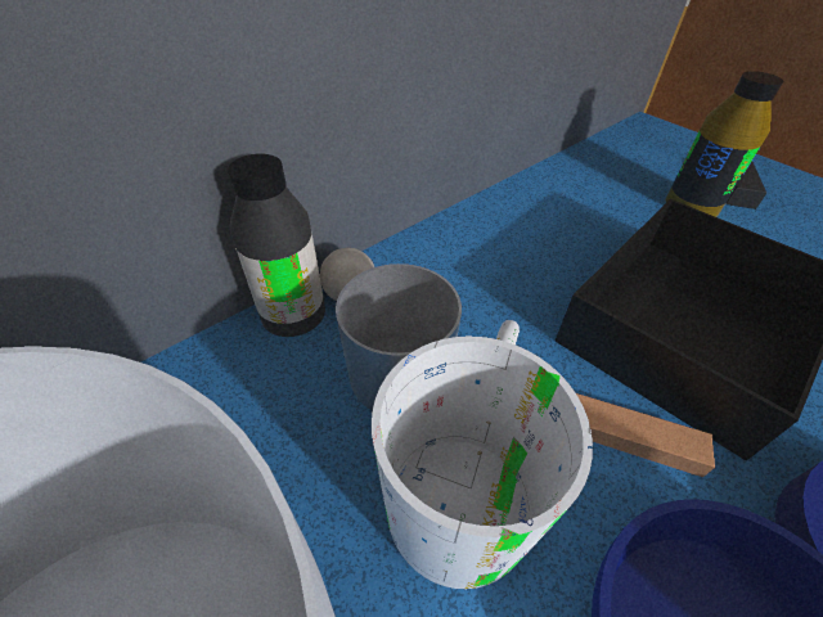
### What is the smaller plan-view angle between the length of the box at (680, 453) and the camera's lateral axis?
20 degrees.

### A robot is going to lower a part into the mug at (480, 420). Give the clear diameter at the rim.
80 millimetres.

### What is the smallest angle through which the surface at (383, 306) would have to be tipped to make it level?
88 degrees.

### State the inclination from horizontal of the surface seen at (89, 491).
87 degrees.

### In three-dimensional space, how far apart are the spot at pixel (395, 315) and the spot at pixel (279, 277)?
82 millimetres.

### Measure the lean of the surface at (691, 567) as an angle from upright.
90 degrees.

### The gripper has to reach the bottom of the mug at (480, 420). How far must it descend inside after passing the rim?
91 millimetres.

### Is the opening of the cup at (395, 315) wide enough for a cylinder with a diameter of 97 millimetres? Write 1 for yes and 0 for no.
0

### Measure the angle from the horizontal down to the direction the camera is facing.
47 degrees.

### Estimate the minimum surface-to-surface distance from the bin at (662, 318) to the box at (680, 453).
9 millimetres.

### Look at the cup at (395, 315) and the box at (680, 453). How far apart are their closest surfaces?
77 millimetres.

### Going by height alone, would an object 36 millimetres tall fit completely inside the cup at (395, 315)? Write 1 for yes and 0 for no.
1

